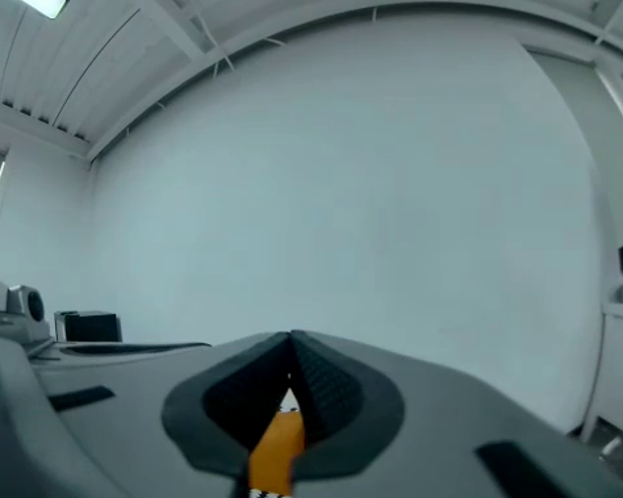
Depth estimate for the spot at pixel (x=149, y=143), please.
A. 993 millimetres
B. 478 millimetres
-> A
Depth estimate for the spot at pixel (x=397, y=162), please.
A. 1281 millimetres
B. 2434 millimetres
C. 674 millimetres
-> C
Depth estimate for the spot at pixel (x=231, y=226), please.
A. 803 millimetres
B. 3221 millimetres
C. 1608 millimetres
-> A
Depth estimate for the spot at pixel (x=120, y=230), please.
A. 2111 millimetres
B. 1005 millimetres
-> B
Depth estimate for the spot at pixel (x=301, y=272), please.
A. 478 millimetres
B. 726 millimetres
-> B
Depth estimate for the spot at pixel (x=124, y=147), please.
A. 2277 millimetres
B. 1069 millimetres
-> B
